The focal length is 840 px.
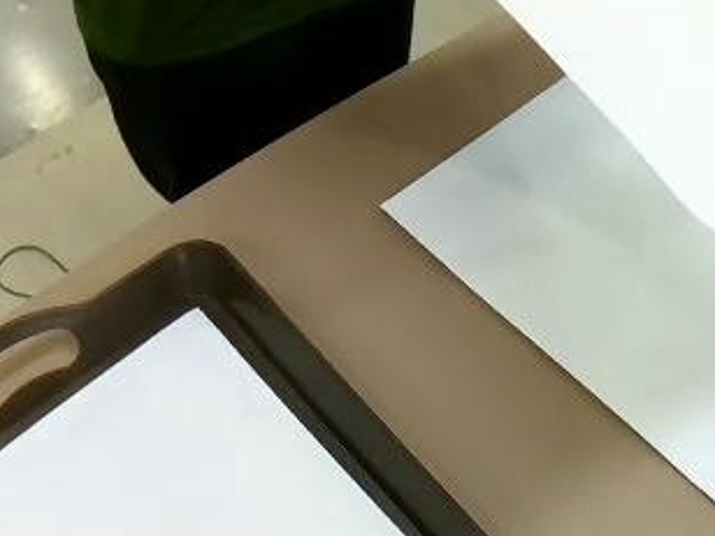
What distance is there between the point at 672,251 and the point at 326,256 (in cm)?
22.4

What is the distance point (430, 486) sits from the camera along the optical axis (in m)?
0.42

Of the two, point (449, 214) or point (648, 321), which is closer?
point (648, 321)

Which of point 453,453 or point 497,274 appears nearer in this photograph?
point 453,453

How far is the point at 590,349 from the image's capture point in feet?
1.59

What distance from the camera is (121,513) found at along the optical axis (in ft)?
1.40

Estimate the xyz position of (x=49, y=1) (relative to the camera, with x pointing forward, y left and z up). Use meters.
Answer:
(1.976, 0.783, 0.688)

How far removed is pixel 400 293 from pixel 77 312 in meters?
0.19

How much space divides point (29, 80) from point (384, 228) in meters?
1.56

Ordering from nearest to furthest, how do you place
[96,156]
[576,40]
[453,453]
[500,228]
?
1. [576,40]
2. [453,453]
3. [500,228]
4. [96,156]

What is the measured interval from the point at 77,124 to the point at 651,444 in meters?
1.56

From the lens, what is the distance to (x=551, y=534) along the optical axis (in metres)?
0.42

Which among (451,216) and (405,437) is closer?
(405,437)

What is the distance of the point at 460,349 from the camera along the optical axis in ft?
1.59

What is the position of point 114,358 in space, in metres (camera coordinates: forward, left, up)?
(0.478, 0.143, -0.051)

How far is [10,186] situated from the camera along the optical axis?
1.66 meters

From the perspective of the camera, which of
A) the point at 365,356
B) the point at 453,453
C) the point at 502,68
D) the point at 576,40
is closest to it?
the point at 576,40

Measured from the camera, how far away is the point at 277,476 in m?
0.44

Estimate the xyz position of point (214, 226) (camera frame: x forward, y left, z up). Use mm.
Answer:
(537, 92, 28)

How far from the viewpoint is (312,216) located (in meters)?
0.54

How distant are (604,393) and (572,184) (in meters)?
0.15

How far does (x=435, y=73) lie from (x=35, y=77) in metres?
1.49

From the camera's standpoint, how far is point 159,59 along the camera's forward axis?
700 mm
